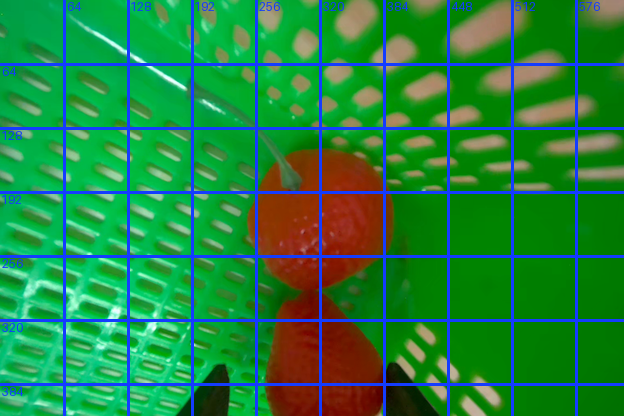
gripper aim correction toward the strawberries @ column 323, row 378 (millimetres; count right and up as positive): 7, 6
